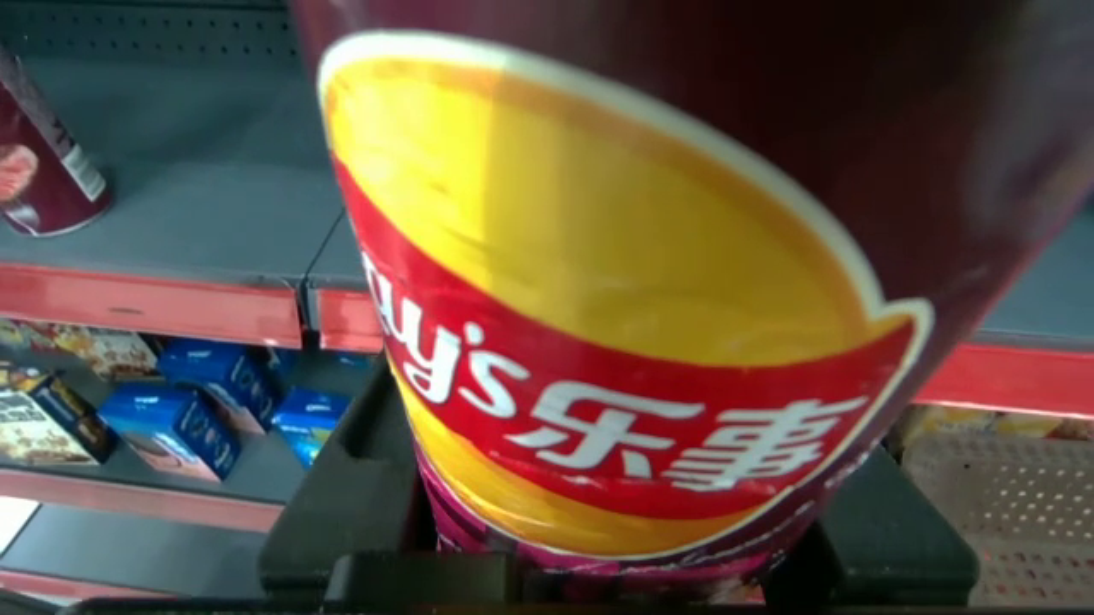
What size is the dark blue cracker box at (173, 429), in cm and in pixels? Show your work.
Real span: about 15.5 cm
Edges: (127, 384), (223, 477)
Apparent span = sqrt((223 - 127)^2 + (477 - 384)^2) = 134 px
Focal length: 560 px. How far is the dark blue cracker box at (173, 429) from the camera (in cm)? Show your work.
Distance = focal length * real span / apparent span = 560 * 15.5 / 134 = 64.8 cm
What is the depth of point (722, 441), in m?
0.056
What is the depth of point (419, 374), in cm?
6.1
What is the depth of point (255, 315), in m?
0.369
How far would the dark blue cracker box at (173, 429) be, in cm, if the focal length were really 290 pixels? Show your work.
Distance = focal length * real span / apparent span = 290 * 15.5 / 134 = 33.5 cm
